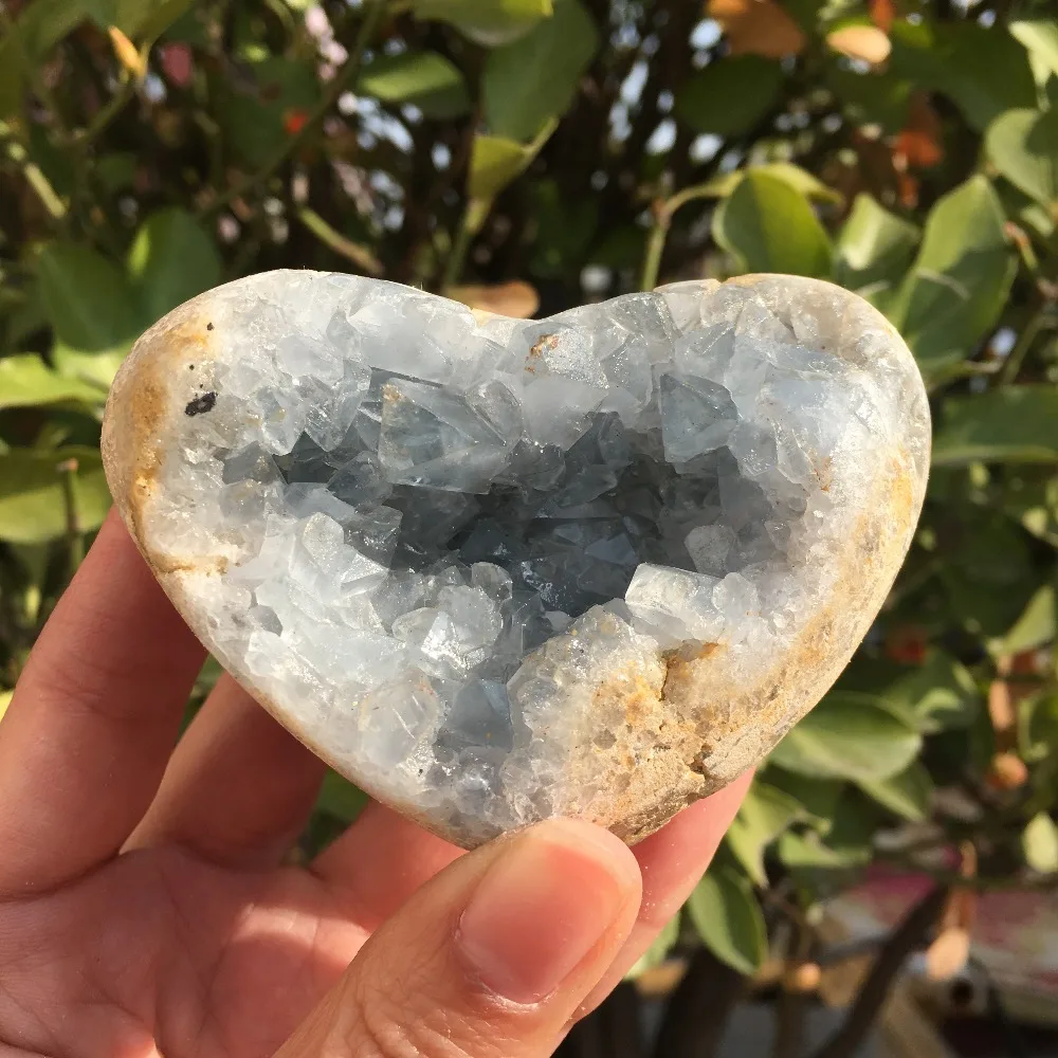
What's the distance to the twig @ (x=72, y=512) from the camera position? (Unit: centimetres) Roughly 33.8 cm
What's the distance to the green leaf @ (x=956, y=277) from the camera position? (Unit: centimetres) Roughly 33.1 cm
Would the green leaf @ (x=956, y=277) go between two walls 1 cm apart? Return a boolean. False
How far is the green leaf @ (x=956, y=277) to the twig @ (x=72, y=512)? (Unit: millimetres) Roughly 214 mm
